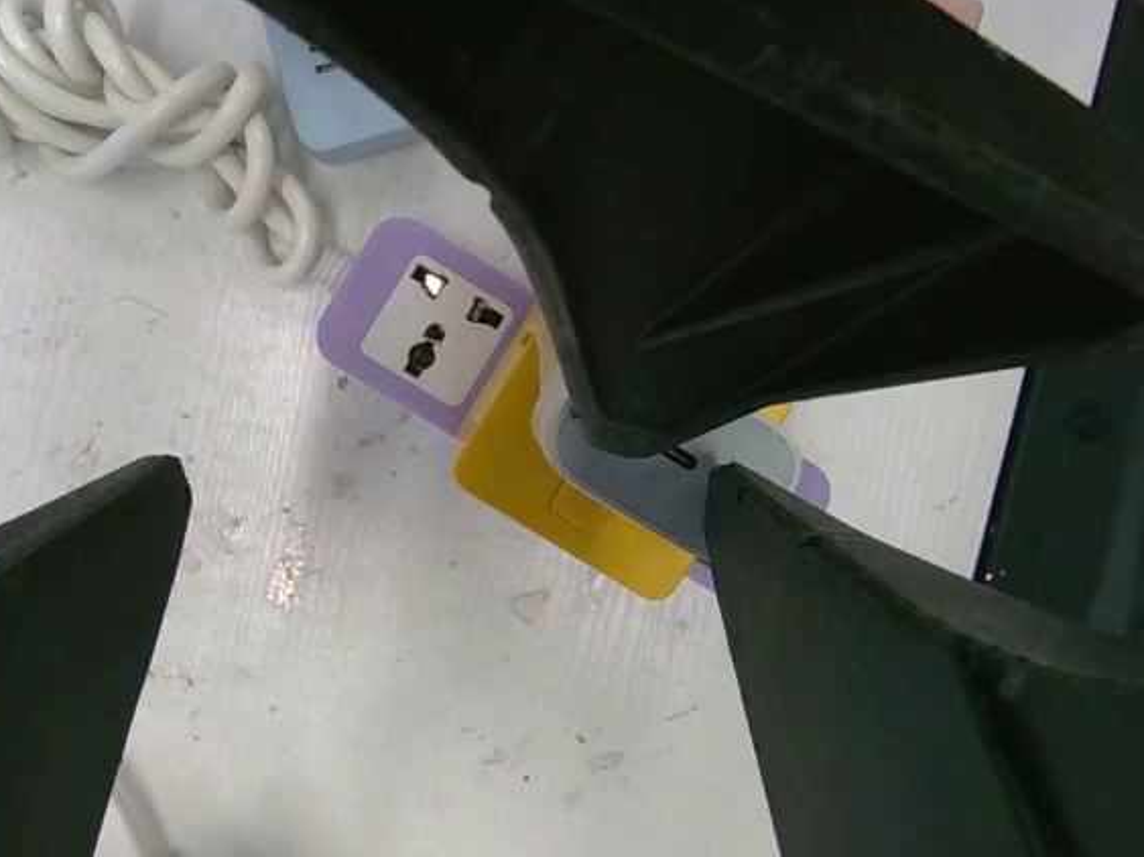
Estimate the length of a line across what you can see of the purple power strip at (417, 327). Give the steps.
True span ≈ 4.8 cm
Endpoints: (380, 390), (464, 249)
Span in the image = sqrt((464 - 380)^2 + (390 - 249)^2) = 164 px
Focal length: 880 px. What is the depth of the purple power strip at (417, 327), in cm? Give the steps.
Distance from the camera = focal length * true span / span in the image = 880 * 4.8 / 164 = 25.8 cm
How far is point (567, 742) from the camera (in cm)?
29.3
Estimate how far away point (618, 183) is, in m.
0.09
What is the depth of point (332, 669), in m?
0.29
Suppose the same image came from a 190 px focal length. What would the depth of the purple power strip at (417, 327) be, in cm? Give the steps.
Distance from the camera = focal length * true span / span in the image = 190 * 4.8 / 164 = 5.6 cm
